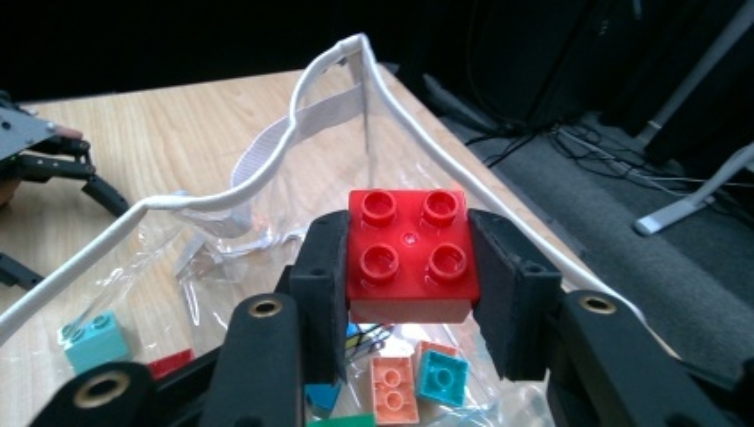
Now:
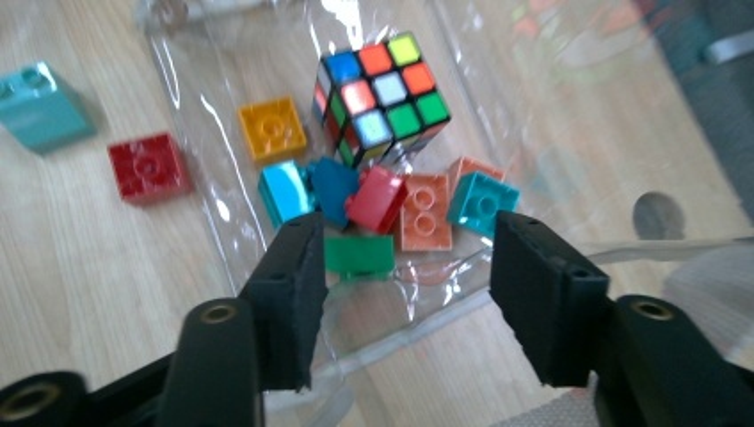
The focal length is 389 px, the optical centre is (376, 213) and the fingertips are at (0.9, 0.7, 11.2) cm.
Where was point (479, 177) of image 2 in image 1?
[431, 353]
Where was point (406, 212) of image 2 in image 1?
[377, 391]
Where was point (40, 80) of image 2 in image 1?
[103, 322]
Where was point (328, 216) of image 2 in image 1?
[316, 403]
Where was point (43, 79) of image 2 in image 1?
[106, 321]
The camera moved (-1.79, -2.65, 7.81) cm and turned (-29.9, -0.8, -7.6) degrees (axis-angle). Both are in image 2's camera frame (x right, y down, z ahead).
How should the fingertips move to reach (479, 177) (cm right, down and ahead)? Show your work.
Same point in image 1: (431, 353)
Lens distortion: small
With the camera's turn undone = (431, 353) rotated by (29.9, 0.8, 7.6) degrees = (429, 150)
Shift in x = 429 - 479 = -50 px
Pixels from centre = 429 - 376 = 53 px
Depth = (focal length * move right - pixels from centre * move ahead) / shift = (389 * (-1.79) - 53 * 7.81) / (-50) = (-696.31 - 413.93) / (-50) = -1110.24 / (-50) = 22.2 cm
Right of the camera = (x - centre x) * depth / focal length = (479 - 376) * 22.2 / 389 = 5.9 cm
Down from the camera = (y - centre y) * depth / focal length = (177 - 213) * 22.2 / 389 = -2.1 cm
Offset = (right, down, depth) - fingertips = (5.9, -2.1, 22.2) - (0.9, 0.7, 11.2) = (5.0, -2.8, 11.0) cm
If I closed now, would that point be between the fingertips? no
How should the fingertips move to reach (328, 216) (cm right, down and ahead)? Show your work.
Same point in image 1: (316, 403)
Lens distortion: small
With the camera's turn undone = (316, 403) rotated by (29.9, 0.8, 7.6) degrees = (318, 179)
Shift in y = 179 - 216 = -37 px
Pixels from centre = 179 - 213 = -34 px
Depth = (focal length * move down - pixels from centre * move ahead) / shift = (389 * (-2.65) - (-34) * 7.81) / (-37) = (-1030.85 - (-265.54)) / (-37) = -765.31 / (-37) = 20.7 cm
Right of the camera = (x - centre x) * depth / focal length = (328 - 376) * 20.7 / 389 = -2.6 cm
Down from the camera = (y - centre y) * depth / focal length = (216 - 213) * 20.7 / 389 = 0.2 cm
Offset = (right, down, depth) - fingertips = (-2.6, 0.2, 20.7) - (0.9, 0.7, 11.2) = (-3.5, -0.5, 9.5) cm
If I closed now, would that point be between the fingertips? no
